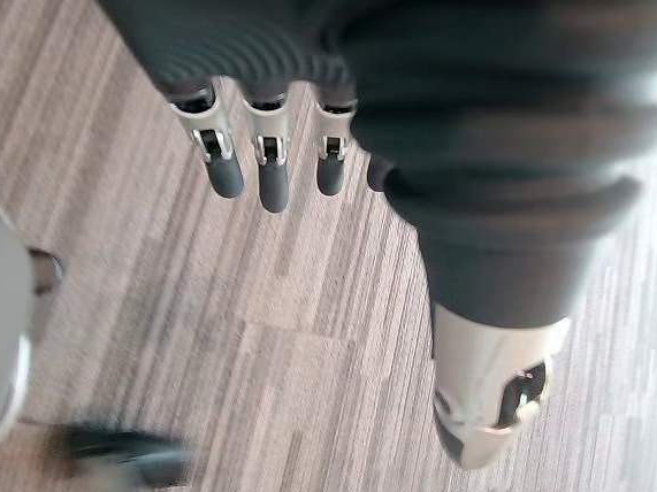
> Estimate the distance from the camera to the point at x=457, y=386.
It's roughly 8.6 centimetres from the lens.
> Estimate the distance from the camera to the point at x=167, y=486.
It's roughly 55.7 centimetres from the lens.
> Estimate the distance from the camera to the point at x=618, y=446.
It's roughly 125.0 centimetres from the lens.
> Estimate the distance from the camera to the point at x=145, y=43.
It's roughly 7.8 centimetres from the lens.
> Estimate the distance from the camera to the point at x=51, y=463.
It's roughly 48.8 centimetres from the lens.
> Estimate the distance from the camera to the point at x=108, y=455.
It's roughly 52.0 centimetres from the lens.
